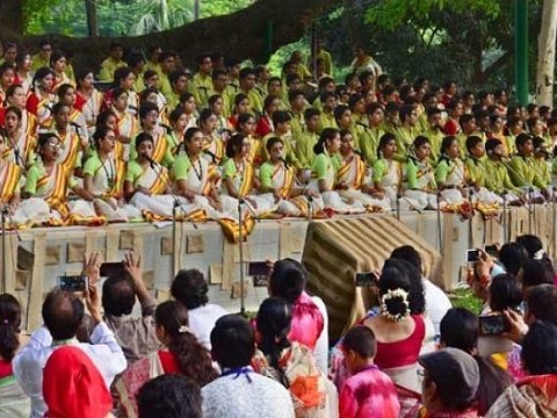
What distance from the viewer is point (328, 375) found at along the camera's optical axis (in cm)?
854

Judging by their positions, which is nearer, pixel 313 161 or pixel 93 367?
pixel 93 367

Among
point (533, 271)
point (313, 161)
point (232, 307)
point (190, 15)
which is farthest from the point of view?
point (190, 15)

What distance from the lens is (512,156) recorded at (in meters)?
20.0

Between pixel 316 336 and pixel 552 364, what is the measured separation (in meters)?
2.32

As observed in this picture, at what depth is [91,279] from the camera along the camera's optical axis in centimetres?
844

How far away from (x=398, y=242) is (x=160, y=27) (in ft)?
115

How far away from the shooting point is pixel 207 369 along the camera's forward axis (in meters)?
7.03

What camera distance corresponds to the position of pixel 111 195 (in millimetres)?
15751

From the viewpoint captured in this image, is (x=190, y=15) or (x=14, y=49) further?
(x=190, y=15)

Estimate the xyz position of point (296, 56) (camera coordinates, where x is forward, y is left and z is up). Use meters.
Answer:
(24.39, -0.27, 2.31)

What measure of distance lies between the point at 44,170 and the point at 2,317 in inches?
304

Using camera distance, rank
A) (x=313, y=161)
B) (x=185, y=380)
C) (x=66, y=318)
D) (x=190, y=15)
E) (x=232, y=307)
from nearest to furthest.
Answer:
(x=185, y=380) → (x=66, y=318) → (x=232, y=307) → (x=313, y=161) → (x=190, y=15)

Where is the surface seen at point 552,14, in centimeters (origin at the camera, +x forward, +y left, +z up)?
(2485, -424, 300)

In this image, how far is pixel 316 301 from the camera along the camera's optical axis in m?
8.84

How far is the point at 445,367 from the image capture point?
6.21 meters

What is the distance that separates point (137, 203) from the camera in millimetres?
15671

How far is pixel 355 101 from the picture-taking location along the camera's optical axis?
69.2 feet

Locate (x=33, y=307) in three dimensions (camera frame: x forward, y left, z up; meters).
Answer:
(13.49, 2.06, -0.82)

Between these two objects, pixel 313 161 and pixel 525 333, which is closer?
pixel 525 333

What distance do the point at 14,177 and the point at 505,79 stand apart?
2176 cm

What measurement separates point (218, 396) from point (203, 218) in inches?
346

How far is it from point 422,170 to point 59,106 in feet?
14.4
